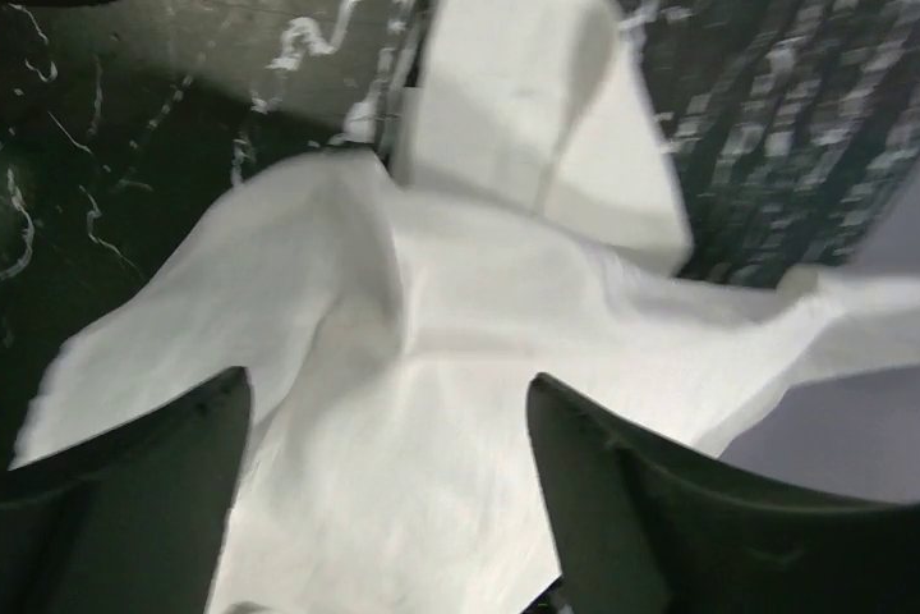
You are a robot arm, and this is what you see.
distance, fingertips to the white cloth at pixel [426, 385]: 15 cm
